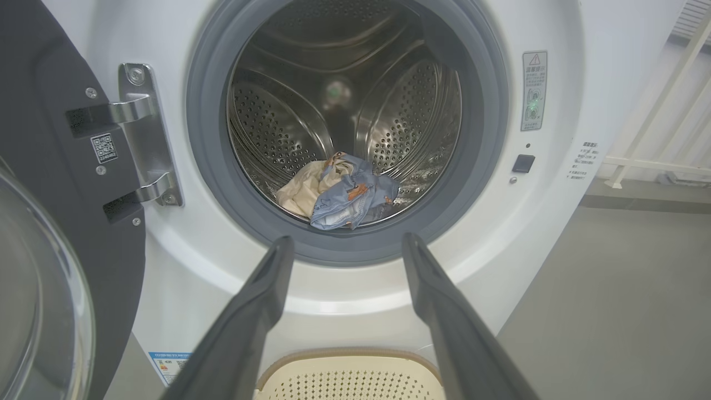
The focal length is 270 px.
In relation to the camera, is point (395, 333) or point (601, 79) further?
point (395, 333)

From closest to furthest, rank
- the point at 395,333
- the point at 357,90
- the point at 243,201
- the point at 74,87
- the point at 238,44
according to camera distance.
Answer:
the point at 74,87
the point at 238,44
the point at 243,201
the point at 395,333
the point at 357,90

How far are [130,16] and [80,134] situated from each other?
0.09m

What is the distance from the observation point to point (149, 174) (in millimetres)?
241

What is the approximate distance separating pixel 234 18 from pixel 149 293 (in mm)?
328

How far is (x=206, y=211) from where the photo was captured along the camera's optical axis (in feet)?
0.94

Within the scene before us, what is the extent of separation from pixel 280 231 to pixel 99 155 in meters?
0.18

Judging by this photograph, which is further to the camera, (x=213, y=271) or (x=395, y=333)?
(x=395, y=333)

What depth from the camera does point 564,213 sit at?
1.057 ft

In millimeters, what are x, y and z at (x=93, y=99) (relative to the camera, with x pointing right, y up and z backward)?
(-177, 64, -173)

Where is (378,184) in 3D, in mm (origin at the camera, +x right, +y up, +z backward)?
(37, 15, -425)

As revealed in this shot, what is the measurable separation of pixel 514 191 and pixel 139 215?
1.277 feet

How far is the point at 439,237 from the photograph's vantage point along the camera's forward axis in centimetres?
34.7

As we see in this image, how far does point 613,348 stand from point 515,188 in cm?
60.7

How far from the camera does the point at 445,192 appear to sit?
13.21 inches

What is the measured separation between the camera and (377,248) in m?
0.36

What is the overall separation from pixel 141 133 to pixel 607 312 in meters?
1.02

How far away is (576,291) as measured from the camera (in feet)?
2.40

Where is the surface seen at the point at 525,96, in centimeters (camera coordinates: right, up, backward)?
(16.5, 9.5, -25.7)

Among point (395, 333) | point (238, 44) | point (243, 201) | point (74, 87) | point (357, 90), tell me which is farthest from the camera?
point (357, 90)

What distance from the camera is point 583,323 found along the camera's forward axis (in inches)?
25.31

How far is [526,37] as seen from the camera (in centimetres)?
22.8

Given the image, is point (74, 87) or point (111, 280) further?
point (111, 280)
